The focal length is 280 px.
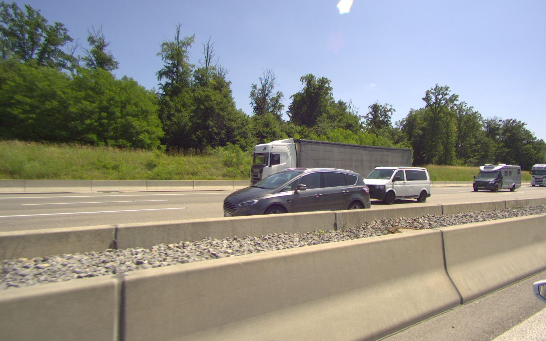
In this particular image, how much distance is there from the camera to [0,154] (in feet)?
70.9

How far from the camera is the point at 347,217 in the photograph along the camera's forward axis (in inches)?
207

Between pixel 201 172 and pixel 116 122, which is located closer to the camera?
pixel 201 172

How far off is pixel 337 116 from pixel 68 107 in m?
58.3

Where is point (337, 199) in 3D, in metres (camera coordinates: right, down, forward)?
(1.85, 0.76, 8.25)

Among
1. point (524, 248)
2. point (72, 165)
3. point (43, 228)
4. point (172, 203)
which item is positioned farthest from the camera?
point (72, 165)

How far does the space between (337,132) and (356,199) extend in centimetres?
3991

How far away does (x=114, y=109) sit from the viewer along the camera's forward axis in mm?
32194

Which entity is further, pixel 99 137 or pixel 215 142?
pixel 215 142

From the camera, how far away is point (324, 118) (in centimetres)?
7618

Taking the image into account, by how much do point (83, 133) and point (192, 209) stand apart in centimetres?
2681

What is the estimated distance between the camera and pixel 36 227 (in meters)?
6.95

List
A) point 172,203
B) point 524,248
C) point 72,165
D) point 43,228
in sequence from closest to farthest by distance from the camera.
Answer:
1. point 524,248
2. point 43,228
3. point 172,203
4. point 72,165

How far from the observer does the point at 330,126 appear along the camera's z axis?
63.8m

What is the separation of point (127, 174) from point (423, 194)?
2272 centimetres

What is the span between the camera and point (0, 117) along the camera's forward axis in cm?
3233

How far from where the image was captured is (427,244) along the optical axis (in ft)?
11.0

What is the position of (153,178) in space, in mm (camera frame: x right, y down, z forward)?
(-10745, 454, 24822)

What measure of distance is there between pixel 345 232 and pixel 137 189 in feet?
62.6

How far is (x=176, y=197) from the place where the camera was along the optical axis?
1520cm

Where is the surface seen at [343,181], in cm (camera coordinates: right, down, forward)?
(258, 31, 1062)

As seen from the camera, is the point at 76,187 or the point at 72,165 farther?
the point at 72,165

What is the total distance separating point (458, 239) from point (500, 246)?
4.20ft
